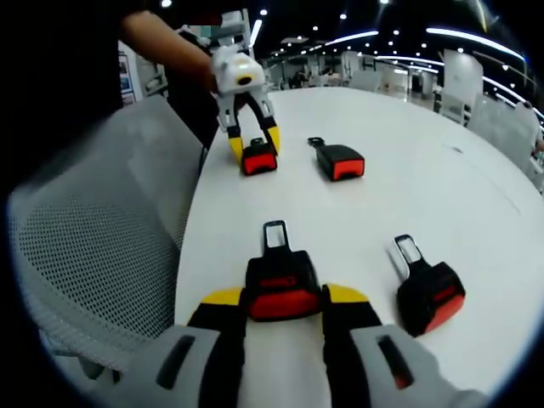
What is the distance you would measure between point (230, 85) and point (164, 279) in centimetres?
27.5

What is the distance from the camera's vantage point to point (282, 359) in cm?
8.7

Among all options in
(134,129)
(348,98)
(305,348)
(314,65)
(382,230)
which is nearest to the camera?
(305,348)

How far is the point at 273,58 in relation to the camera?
4.454m

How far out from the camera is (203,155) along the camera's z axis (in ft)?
1.234

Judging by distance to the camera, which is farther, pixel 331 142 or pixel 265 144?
pixel 331 142

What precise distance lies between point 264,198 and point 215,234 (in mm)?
73

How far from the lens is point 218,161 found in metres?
0.328

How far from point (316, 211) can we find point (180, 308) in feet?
0.537

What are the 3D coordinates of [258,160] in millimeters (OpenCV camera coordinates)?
(-26, -69, 248)

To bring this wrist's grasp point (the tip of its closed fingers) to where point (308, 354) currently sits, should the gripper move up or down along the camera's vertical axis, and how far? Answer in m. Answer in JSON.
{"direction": "down", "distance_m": 0.034}

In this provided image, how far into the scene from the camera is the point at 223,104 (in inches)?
10.22

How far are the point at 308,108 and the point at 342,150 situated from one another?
486 millimetres

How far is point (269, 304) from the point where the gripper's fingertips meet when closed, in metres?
0.024

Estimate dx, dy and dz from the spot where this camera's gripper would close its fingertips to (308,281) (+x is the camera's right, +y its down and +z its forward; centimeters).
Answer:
(1.7, -1.4, -1.5)

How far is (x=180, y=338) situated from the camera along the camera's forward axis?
49 mm

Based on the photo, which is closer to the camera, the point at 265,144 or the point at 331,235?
the point at 331,235

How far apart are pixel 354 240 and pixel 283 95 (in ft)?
3.806

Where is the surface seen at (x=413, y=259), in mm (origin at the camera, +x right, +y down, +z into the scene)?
(122, 46, 122)

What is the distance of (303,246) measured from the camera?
156 mm

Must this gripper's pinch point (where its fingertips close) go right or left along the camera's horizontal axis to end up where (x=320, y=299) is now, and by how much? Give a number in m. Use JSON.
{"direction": "right", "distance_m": 0.024}

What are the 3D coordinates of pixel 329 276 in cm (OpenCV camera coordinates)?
(4.1, 5.4, 13.1)

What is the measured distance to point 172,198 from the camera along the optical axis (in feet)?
0.768

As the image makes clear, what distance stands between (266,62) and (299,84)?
55.09 inches

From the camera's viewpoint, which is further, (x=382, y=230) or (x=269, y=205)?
(x=269, y=205)

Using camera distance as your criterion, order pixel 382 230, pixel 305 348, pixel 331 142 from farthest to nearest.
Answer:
pixel 331 142, pixel 382 230, pixel 305 348

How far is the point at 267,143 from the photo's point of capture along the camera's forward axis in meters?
0.284
